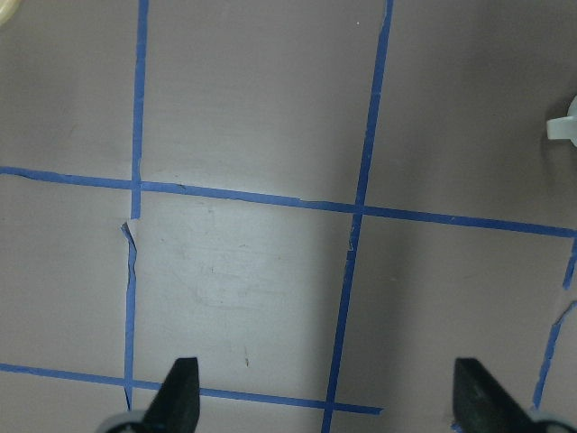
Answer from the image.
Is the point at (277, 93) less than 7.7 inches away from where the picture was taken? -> No
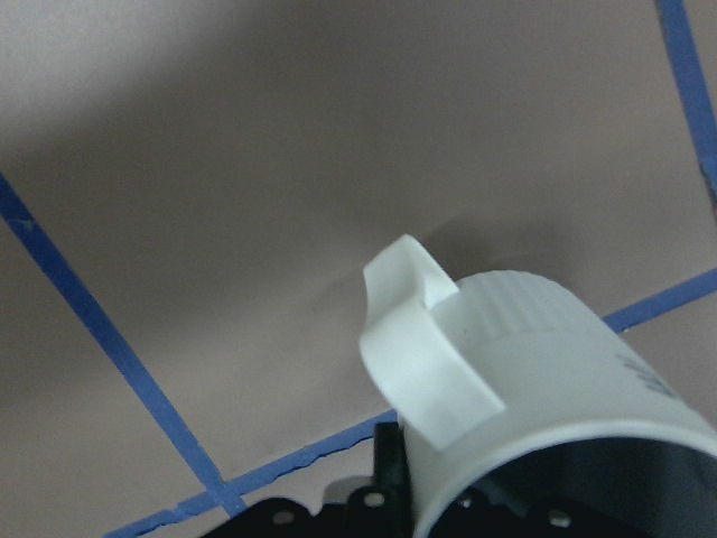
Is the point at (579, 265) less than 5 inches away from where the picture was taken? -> No
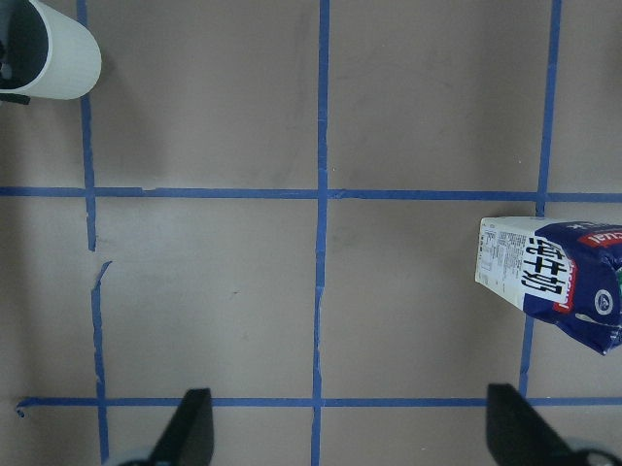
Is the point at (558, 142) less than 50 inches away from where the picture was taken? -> Yes
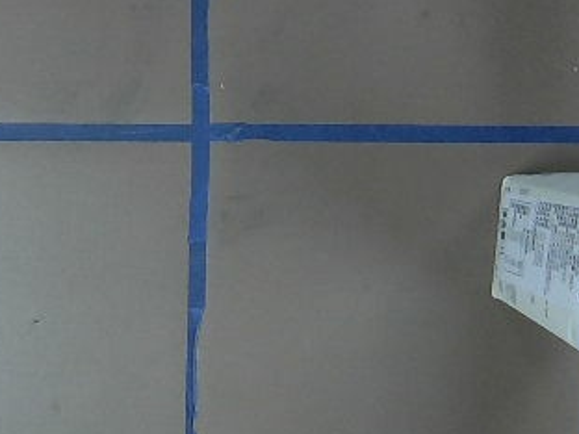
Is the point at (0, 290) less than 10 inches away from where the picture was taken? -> No
